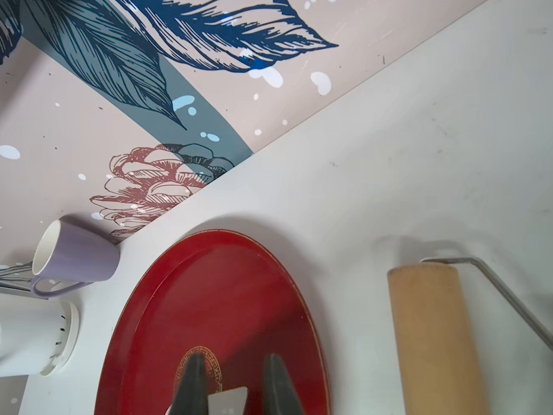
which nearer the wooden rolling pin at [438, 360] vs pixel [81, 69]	The wooden rolling pin at [438, 360].
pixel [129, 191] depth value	0.390 m.
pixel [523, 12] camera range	0.243 m.
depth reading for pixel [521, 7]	0.246 m.
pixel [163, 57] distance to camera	0.268 m.
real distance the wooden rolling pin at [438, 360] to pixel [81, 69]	0.371 m.
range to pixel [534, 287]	0.175 m.
